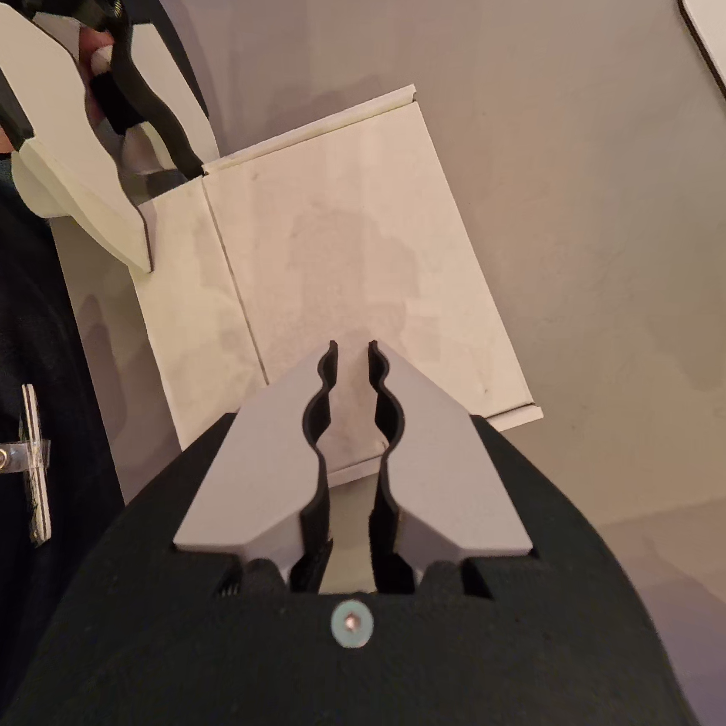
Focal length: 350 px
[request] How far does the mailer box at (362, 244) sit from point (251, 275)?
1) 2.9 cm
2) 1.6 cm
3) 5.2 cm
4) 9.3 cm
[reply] 3)
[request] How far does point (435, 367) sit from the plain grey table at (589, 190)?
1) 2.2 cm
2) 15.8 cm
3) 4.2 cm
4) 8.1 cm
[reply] 2)
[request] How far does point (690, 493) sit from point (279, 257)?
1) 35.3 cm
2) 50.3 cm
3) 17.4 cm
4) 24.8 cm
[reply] 4)
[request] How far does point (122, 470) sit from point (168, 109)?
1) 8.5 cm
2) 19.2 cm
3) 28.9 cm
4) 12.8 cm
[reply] 2)
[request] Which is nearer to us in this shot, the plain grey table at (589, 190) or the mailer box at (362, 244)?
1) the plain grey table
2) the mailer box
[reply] 2)
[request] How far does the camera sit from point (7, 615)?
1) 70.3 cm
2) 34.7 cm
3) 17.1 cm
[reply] 3)
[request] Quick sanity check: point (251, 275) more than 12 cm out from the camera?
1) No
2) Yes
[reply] 2)
